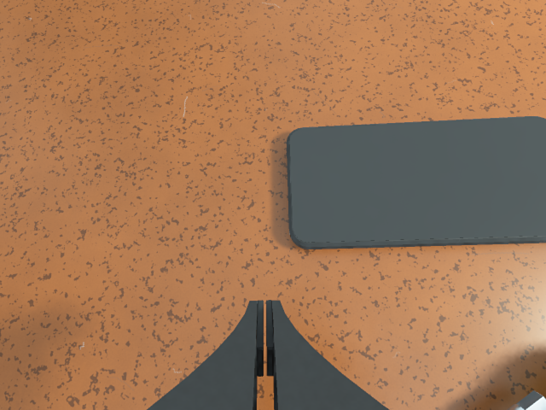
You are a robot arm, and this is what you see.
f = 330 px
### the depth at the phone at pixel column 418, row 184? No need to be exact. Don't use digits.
one hundred seventy-six millimetres

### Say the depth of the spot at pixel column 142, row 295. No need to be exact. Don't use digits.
one hundred seventy-two millimetres

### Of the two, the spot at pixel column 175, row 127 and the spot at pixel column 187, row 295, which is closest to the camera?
the spot at pixel column 187, row 295

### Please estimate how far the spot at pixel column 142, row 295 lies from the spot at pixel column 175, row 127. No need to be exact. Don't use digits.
one hundred five millimetres

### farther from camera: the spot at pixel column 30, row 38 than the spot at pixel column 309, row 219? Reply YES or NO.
YES

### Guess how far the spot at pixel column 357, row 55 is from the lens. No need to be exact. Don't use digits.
two hundred twenty-three millimetres

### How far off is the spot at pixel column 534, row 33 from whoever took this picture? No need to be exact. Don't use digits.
two hundred twenty millimetres

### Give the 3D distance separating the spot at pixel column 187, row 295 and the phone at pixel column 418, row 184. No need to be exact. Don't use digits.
one hundred thirty-five millimetres

